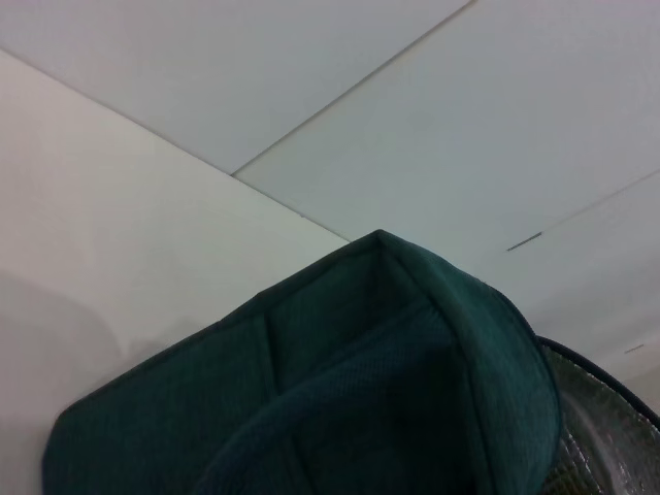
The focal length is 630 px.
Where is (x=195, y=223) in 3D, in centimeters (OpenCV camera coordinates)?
(-8.6, -1.8, 42.3)

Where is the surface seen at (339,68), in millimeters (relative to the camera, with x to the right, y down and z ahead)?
(11, -124, 428)

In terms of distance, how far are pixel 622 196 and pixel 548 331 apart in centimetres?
42.1

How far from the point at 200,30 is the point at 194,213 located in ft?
0.391

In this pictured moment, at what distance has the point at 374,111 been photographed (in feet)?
1.557

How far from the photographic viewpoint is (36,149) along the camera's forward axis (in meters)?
0.334

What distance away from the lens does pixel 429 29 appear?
41.9 centimetres

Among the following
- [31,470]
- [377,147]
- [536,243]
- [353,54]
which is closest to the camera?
[31,470]

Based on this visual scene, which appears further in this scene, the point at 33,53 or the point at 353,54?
the point at 353,54

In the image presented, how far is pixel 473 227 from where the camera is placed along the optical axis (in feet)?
2.228

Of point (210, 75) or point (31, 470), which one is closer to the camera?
point (31, 470)

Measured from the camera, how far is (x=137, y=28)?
360 mm

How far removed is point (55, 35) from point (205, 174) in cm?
14.4

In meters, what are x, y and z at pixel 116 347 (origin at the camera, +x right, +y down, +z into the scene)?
(-0.102, 0.048, 0.312)

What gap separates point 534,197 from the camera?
65.7 centimetres

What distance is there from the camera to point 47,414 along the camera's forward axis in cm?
26.4

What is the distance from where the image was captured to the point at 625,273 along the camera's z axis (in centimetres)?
93.7

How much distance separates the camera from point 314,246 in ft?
1.847

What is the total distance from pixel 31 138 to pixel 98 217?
0.052 meters

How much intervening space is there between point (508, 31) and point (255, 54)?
179 millimetres

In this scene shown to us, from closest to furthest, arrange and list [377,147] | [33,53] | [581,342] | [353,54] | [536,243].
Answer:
1. [33,53]
2. [353,54]
3. [377,147]
4. [536,243]
5. [581,342]

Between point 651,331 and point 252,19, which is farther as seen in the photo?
point 651,331

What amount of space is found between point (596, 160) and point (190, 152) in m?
0.402
